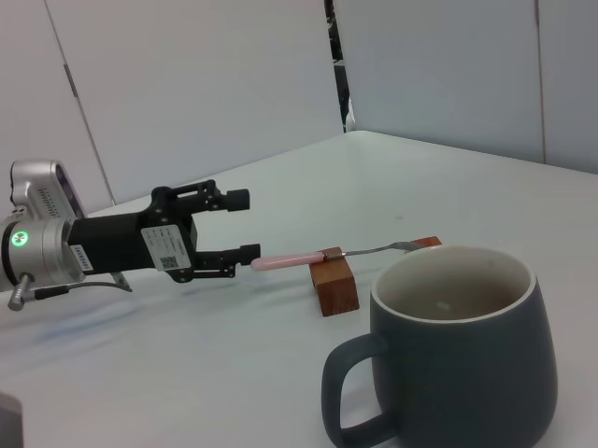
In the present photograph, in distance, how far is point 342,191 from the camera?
705 millimetres

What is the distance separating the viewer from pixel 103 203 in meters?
0.822

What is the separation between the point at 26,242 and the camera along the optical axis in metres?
0.437

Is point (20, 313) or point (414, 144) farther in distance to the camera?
point (414, 144)

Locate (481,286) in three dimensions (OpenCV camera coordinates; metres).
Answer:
(0.093, 0.032, 0.299)

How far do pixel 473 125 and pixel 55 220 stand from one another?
0.531 m

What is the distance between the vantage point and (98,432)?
14.18 inches

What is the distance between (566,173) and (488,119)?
13.7cm

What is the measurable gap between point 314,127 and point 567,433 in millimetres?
729

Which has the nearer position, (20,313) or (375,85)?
(20,313)

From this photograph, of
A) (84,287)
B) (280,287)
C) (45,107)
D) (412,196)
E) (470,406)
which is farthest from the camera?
(45,107)

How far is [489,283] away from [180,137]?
25.25 inches

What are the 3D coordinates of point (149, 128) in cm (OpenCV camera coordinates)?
(-22.6, -14.0, 82.2)

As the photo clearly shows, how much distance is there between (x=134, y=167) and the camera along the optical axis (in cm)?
82.7

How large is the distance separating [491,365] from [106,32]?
693 millimetres

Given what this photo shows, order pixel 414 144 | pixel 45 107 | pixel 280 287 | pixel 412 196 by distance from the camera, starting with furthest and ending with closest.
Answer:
pixel 414 144 > pixel 45 107 > pixel 412 196 > pixel 280 287

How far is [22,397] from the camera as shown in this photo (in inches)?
16.27

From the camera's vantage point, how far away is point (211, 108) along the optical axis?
2.821 feet

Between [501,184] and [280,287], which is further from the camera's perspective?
[501,184]

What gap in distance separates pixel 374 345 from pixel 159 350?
22.3 cm

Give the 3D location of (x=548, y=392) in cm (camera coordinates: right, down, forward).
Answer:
(11.5, 7.9, 27.0)

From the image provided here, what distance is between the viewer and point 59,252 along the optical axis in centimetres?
43.6

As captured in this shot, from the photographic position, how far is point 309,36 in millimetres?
907
